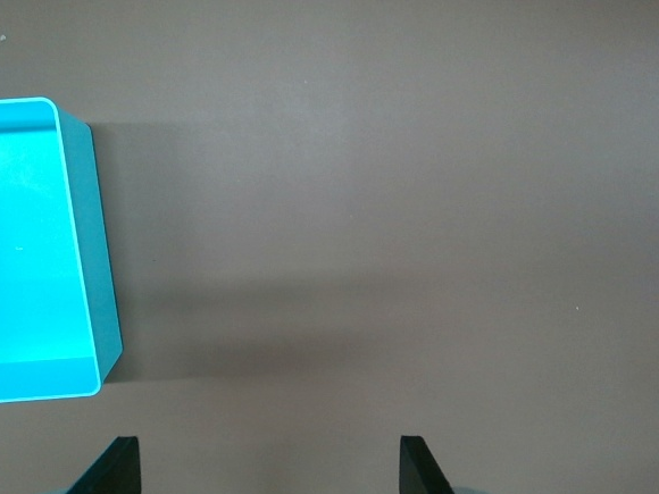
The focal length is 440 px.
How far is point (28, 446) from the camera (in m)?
0.614
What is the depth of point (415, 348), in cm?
60.5
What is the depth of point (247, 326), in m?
0.590
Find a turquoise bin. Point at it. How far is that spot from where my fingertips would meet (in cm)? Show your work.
Where the fingertips would meet: at (271, 443), depth ~ 16.4 cm
Turquoise bin: at (26, 320), depth ~ 58.0 cm
Forward = object depth - fingertip depth = 58.0 - 16.4 = 41.6 cm
Right of the fingertips ~ -35.1 cm
Down from the fingertips ~ -0.5 cm
Distance = sqrt(forward**2 + right**2 + down**2) = sqrt(41.6**2 + (-35.1)**2 + (-0.5)**2) = 54.4 cm
